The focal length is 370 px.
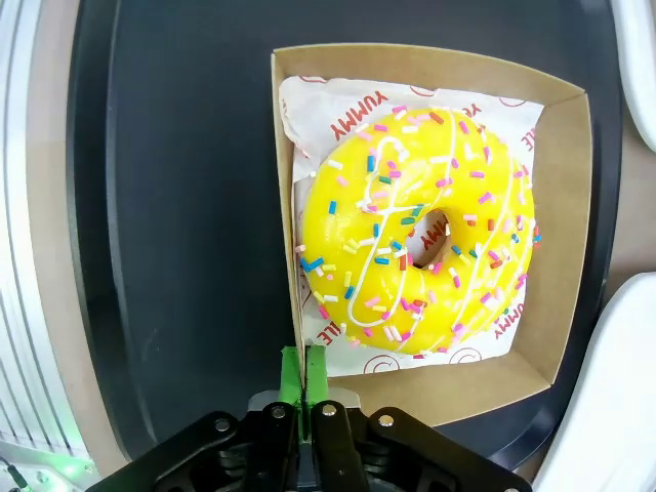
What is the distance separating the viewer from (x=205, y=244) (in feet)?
0.492

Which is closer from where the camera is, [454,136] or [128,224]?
[454,136]

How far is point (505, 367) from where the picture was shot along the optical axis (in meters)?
0.168

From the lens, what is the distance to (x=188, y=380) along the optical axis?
0.163 metres

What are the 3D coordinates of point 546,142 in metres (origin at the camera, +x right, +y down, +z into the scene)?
(0.099, -0.050, 0.142)

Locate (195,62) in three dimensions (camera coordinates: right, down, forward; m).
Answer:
(-0.055, -0.079, 0.132)

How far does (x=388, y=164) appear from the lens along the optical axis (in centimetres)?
11.2

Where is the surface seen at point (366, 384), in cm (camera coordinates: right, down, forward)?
(1.8, 6.1, 16.5)

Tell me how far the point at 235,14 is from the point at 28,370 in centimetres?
21.0

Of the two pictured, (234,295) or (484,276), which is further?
(234,295)

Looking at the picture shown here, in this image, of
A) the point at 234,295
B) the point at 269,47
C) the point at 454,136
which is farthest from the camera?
the point at 234,295

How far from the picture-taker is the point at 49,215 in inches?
5.34

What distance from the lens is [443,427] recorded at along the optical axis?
0.613 feet

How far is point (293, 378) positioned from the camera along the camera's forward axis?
0.119 m

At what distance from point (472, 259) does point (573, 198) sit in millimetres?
62

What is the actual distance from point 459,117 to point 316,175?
0.054 m

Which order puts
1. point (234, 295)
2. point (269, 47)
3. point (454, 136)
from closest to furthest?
point (454, 136)
point (269, 47)
point (234, 295)

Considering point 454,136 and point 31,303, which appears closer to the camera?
point 454,136

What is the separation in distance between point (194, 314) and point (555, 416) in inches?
8.83

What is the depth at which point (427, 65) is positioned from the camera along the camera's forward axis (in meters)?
0.119

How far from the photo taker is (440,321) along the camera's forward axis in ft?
0.420

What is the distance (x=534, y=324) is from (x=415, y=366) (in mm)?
64

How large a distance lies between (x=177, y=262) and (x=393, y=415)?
0.351ft
